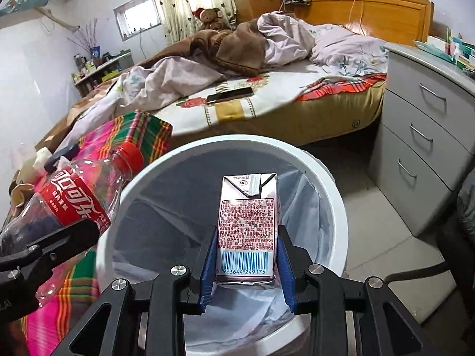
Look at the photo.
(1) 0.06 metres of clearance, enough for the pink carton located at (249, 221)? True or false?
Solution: True.
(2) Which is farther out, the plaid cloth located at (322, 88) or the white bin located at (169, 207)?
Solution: The plaid cloth.
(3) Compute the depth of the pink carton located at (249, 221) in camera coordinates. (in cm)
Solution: 11.1 centimetres.
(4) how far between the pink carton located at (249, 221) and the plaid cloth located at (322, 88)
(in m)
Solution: 0.610 metres.
